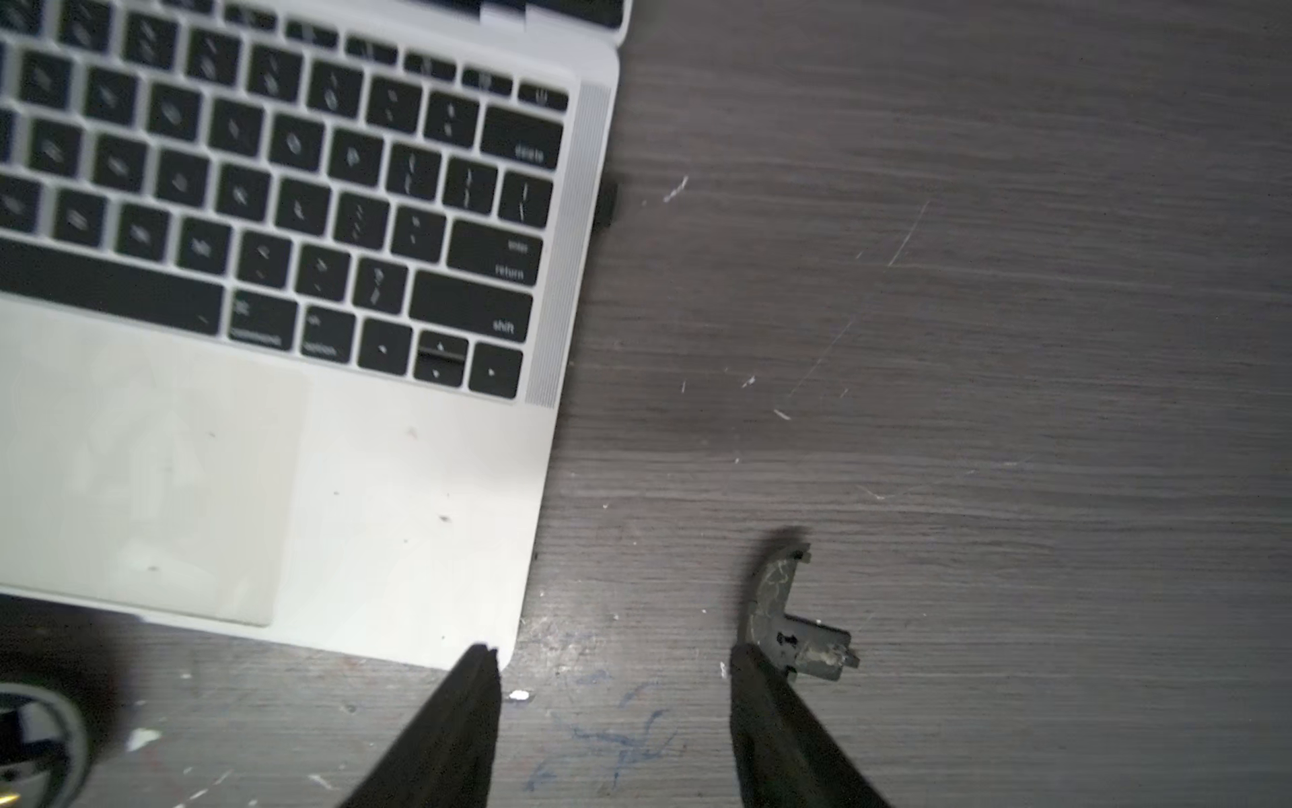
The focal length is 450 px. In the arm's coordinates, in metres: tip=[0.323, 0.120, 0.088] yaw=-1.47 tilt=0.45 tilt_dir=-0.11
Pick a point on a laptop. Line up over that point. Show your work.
Laptop: at (298, 186)
Going straight down, the gripper lands at: (605, 544)
Offset right in the image ≈ -0.100 m
Offset up in the image ≈ 0.115 m
Image right, in the arm's axes = (cos(yaw), sin(yaw)) = (cos(-1.47), sin(-1.47)) = (0.101, -0.995)
Image up, in the arm's axes = (-sin(yaw), cos(yaw)) = (0.995, 0.101)
Move = offset right × image right + offset up × image up = -0.100 × (0.101, -0.995) + 0.115 × (0.995, 0.101) = (0.104, 0.111) m
Target = tip + move = (0.323, 0.120) + (0.104, 0.111) = (0.427, 0.231) m
Distance to move = √(0.104² + 0.111²) = 0.152 m
Lined up already (within 0.02 m)? 0.152 ≥ 0.02, so no
